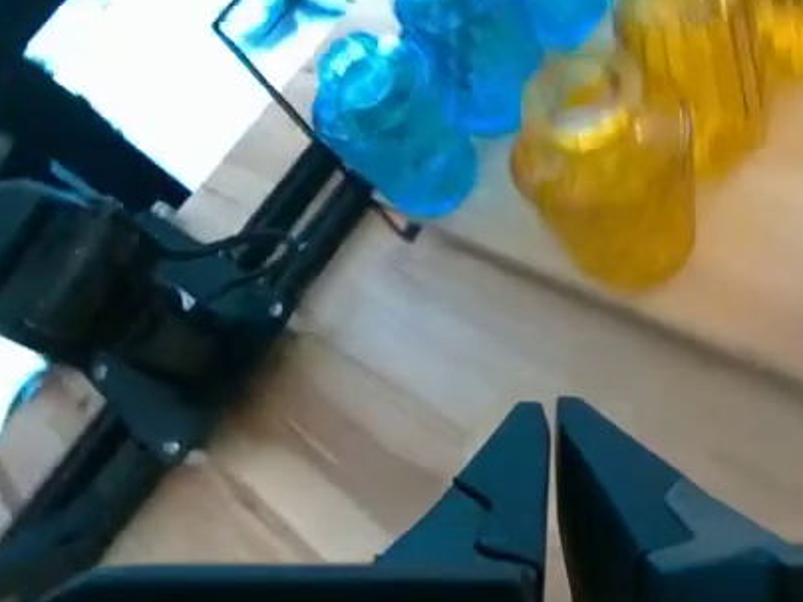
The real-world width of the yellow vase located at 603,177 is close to 0.069 meters.
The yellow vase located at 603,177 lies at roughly 0.234 meters from the camera.
